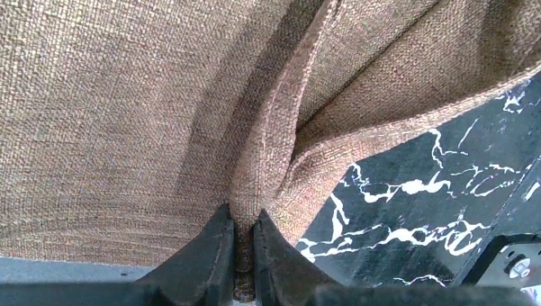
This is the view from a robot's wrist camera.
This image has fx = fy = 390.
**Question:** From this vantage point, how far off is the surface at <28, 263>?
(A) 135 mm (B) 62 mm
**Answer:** (A) 135 mm

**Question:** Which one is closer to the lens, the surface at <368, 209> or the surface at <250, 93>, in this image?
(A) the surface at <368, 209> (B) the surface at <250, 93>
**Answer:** (B) the surface at <250, 93>

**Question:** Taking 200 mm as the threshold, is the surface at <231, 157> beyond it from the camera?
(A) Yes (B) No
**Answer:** (B) No

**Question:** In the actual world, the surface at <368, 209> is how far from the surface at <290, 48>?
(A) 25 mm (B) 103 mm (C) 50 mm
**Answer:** (B) 103 mm

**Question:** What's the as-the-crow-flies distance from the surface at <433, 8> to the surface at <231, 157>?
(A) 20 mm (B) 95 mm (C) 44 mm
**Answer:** (B) 95 mm

